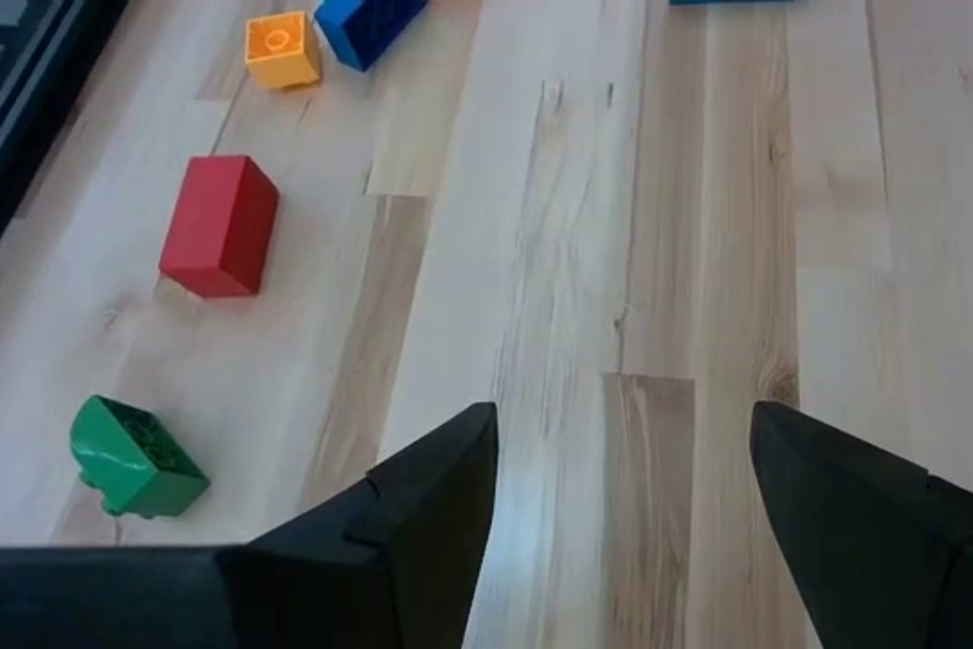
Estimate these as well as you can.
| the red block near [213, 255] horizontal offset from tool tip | Left by 16.7 centimeters |
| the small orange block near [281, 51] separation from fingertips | 30.8 centimeters |
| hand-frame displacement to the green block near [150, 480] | Left by 16.9 centimeters / down by 7.3 centimeters / forward by 8.9 centimeters |
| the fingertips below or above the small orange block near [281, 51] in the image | Below |
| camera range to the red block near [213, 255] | 25.5 centimeters |
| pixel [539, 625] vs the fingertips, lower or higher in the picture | Lower |
